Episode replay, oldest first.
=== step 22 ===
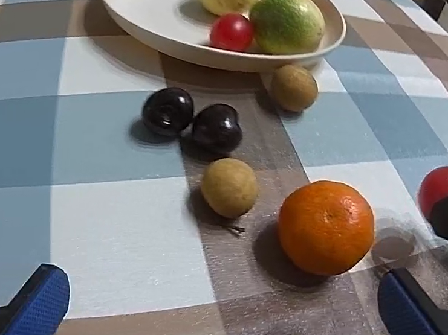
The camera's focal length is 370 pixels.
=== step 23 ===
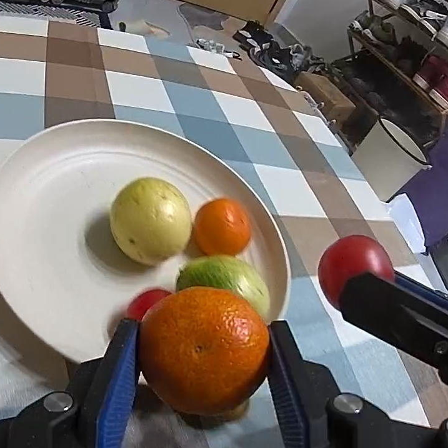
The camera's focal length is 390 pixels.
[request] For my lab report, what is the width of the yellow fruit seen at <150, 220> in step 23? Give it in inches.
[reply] ~1.9 inches
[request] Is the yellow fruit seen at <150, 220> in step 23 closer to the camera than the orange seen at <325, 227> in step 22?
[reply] No
